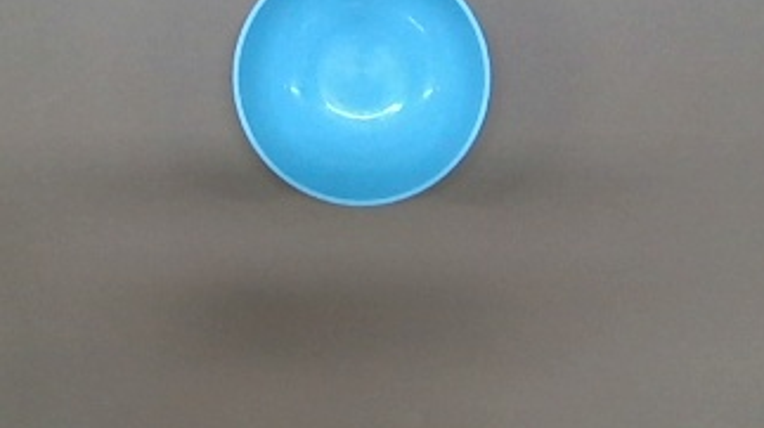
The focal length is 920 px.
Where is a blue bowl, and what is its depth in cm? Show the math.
Pixel: (360, 76)
Edge pixels: (232, 78), (488, 78)
Size in the image = 488 - 232 = 256 px
Real size ≈ 13.8 cm
Distance from the camera = focal length × real size / size in the image = 920 × 13.8 / 256 = 49.6 cm
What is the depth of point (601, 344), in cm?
56.5
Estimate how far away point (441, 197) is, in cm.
55.2
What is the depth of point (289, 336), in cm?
56.8
